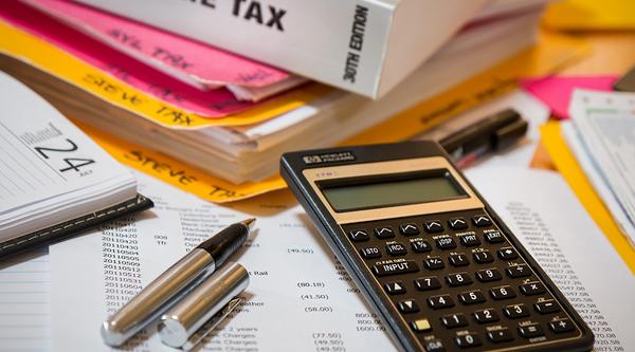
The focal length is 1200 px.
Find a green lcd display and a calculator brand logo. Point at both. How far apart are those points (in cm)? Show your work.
Green lcd display: at (391, 191), depth ~ 48.4 cm
Calculator brand logo: at (328, 158), depth ~ 48.8 cm
Difference in the image plane ~ 2.9 cm
Depth difference = 48.8 - 48.4 = 0.4 cm
Distance = sqrt(difference in the image plane**2 + depth difference**2) = sqrt(2.9**2 + 0.4**2) = 2.9 cm
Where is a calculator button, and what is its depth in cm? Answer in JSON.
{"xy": [396, 267], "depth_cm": 44.5}
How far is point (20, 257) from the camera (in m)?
0.450
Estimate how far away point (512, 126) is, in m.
0.568
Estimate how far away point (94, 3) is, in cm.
55.1
